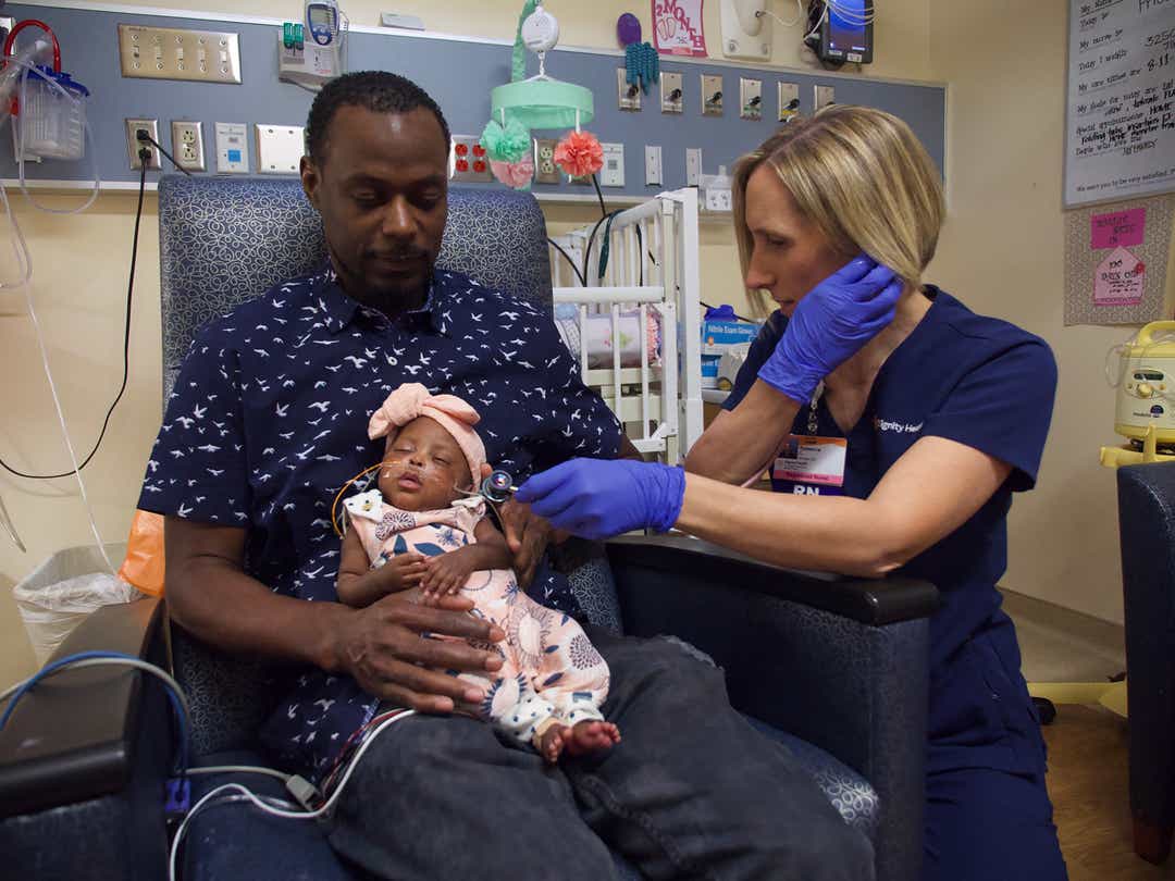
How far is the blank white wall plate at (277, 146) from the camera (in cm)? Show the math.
Edge pixels: (279, 125), (279, 174)
Real span ≈ 12.9 cm
Apparent span = 174 - 125 = 49 px
Focal length ≈ 830 px
Depth = focal length * real span / apparent span = 830 * 12.9 / 49 = 218.5 cm
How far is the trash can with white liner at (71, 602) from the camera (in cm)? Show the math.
Edge pixels: (21, 618), (125, 547)
Real span ≈ 27.8 cm
Apparent span = sqrt((125 - 21)^2 + (618 - 547)^2) = 126 px
Depth = focal length * real span / apparent span = 830 * 27.8 / 126 = 183.1 cm
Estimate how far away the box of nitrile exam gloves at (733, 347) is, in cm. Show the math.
Edge pixels: (726, 304), (726, 390)
Real span ≈ 24.3 cm
Apparent span = 390 - 304 = 86 px
Depth = focal length * real span / apparent span = 830 * 24.3 / 86 = 234.5 cm
